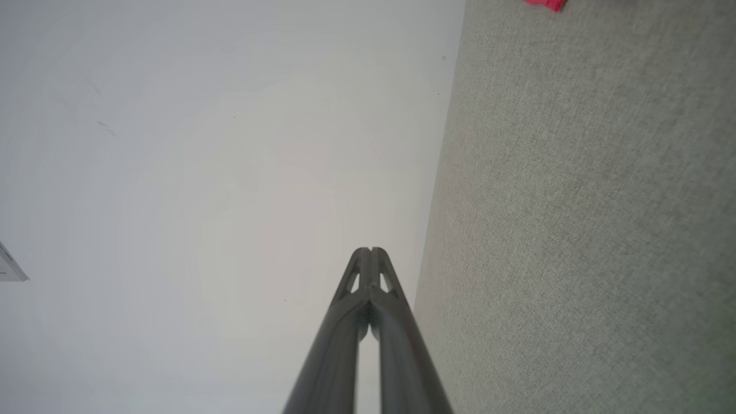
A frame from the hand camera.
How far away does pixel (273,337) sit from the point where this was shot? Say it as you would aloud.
sixty-five centimetres
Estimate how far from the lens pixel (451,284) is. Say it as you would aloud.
thirty-two centimetres
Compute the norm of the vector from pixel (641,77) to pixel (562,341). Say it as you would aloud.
thirteen centimetres
